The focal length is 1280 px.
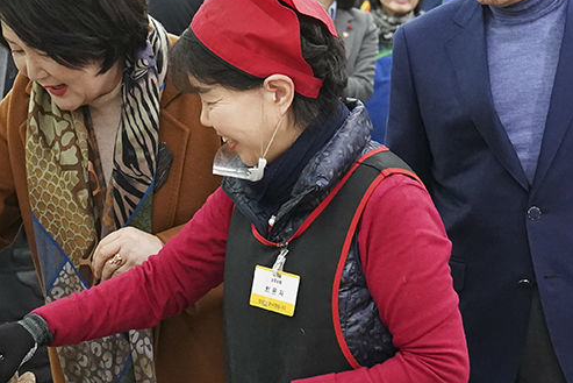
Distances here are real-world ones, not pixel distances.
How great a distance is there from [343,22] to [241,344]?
335 cm

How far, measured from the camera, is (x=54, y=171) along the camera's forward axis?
2.24 metres

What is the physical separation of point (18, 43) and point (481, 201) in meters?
0.83

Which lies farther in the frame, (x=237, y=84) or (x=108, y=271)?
(x=108, y=271)

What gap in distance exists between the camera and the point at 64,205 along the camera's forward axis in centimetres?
225

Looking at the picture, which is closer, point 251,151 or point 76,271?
point 251,151

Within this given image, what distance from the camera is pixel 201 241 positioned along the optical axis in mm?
2036

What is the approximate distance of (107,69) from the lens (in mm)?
2134

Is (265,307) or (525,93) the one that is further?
(525,93)

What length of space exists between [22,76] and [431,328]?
0.98 m

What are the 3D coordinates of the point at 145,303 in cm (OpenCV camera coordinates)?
(-23, 18, 206)

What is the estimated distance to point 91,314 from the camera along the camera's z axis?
6.69 ft

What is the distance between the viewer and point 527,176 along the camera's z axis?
2199 millimetres

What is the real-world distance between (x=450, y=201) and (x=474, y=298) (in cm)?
18

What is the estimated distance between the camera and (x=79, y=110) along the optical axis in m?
2.22

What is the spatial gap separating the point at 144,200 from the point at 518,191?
643mm

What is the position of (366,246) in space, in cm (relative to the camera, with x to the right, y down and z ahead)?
(11, 8, 177)

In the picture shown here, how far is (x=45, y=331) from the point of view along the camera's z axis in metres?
2.02

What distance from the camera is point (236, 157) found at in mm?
1839

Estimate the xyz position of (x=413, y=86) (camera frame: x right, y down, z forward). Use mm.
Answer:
(230, -190, 2346)

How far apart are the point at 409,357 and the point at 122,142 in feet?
2.25
